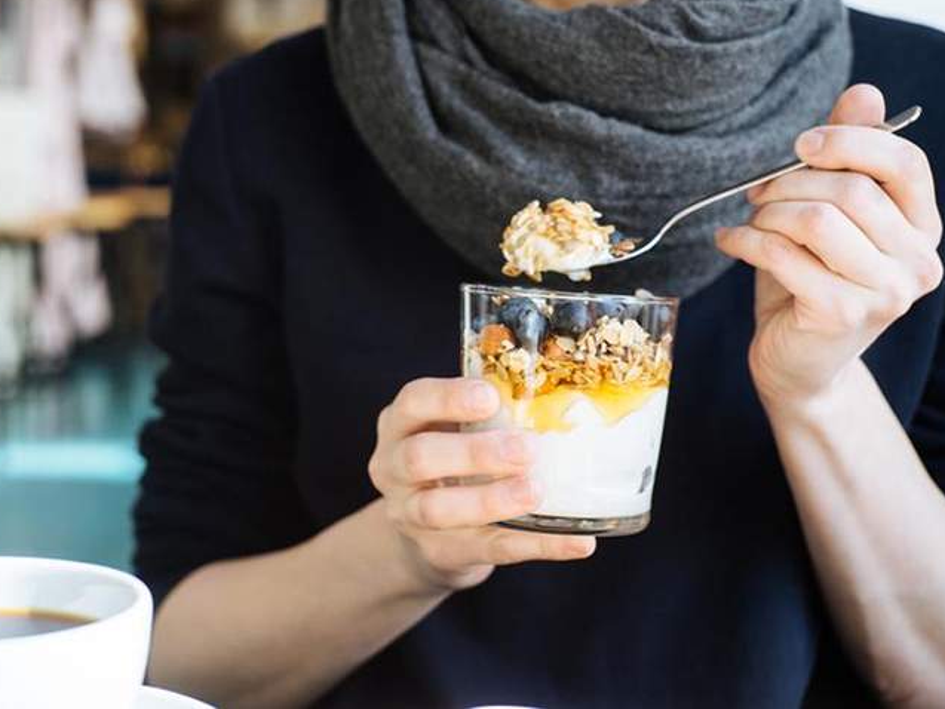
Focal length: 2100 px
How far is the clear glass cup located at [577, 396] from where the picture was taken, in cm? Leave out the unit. 74.3
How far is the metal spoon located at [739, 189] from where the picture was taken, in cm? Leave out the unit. 77.5
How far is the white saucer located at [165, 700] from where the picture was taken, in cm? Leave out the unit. 68.5
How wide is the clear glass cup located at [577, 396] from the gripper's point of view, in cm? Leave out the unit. 7.6
